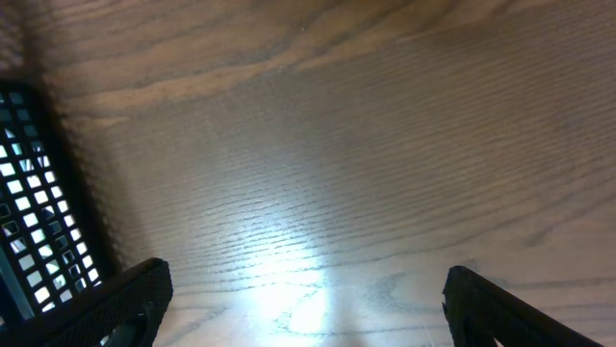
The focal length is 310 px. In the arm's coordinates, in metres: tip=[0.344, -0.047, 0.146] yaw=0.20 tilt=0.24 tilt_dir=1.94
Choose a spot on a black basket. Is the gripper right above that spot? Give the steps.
Black basket: at (56, 263)
Where the gripper would land: (314, 178)
Gap right in the picture ≈ -0.184 m
Gap up in the picture ≈ -0.055 m
Picture right, in the arm's axes = (cos(yaw), sin(yaw)) = (cos(0.20), sin(0.20)) = (0.980, 0.199)
Picture up, in the arm's axes = (-sin(yaw), cos(yaw)) = (-0.199, 0.980)
Move = gap right × picture right + gap up × picture up = -0.184 × (0.980, 0.199) + (-0.055) × (-0.199, 0.980) = (-0.169, -0.091) m
New position = tip + move = (0.344, -0.047) + (-0.169, -0.091) = (0.175, -0.138) m
Distance to move = √((-0.169)² + (-0.091)²) = 0.192 m
Lined up (within 0.02 m)? 0.192 ≥ 0.02, so no
